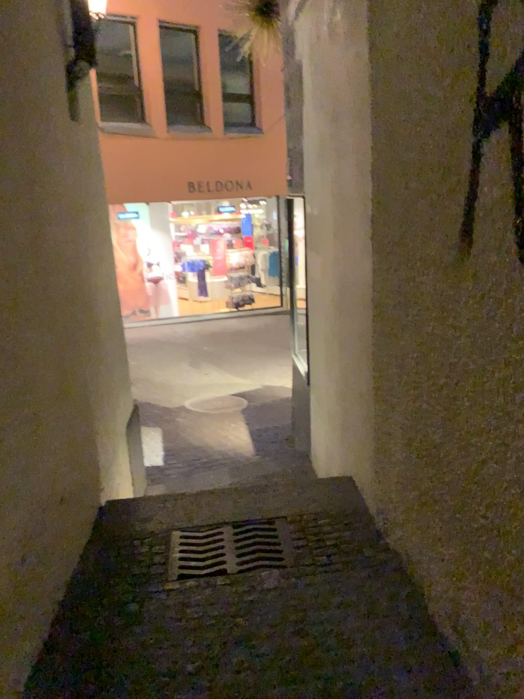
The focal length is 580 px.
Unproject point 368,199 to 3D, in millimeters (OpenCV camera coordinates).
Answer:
(447, -591, 2414)

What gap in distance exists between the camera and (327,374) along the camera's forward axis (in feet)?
11.4

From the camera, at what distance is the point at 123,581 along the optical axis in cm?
222

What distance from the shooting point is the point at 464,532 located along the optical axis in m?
1.60

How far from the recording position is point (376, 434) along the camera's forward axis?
101 inches

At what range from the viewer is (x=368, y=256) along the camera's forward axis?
2570mm

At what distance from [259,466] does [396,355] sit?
2643 millimetres

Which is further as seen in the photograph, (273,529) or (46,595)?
(273,529)

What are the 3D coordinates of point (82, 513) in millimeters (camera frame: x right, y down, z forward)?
(-757, 725, 2461)

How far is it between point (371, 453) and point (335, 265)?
40.0 inches

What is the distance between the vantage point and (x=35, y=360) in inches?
79.9

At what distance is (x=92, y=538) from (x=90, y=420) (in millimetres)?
526

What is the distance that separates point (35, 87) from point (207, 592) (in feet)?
6.64

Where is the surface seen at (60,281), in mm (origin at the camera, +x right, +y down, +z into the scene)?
(-822, -248, 2381)

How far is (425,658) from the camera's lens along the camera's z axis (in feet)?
5.82

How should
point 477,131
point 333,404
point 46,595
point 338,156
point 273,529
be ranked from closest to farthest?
1. point 477,131
2. point 46,595
3. point 273,529
4. point 338,156
5. point 333,404

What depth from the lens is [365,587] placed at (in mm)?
2139

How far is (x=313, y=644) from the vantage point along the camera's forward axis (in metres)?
1.87

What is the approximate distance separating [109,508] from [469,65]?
7.90 ft

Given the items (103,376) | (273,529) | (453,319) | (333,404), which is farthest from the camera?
(333,404)

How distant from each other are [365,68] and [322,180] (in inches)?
50.7

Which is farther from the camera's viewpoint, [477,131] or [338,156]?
[338,156]

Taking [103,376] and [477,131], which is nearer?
[477,131]
